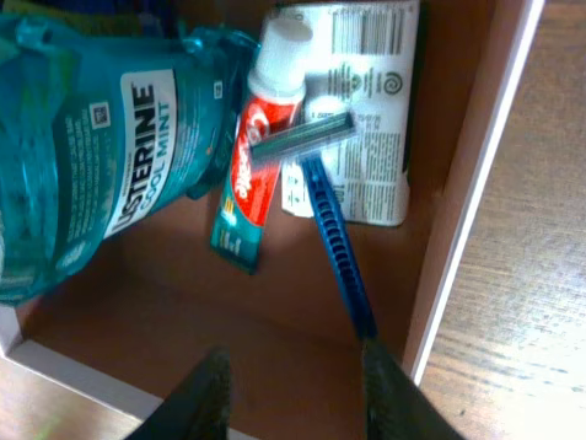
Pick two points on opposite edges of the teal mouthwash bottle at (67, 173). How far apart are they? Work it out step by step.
Actual size ≈ 6.7 cm
Endpoints: (61, 279), (77, 33)
Size in the image = √((77 − 61)² + (279 − 33)²) = 247 px
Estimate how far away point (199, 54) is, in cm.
14.2
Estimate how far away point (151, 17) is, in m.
0.176
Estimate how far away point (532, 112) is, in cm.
16.1
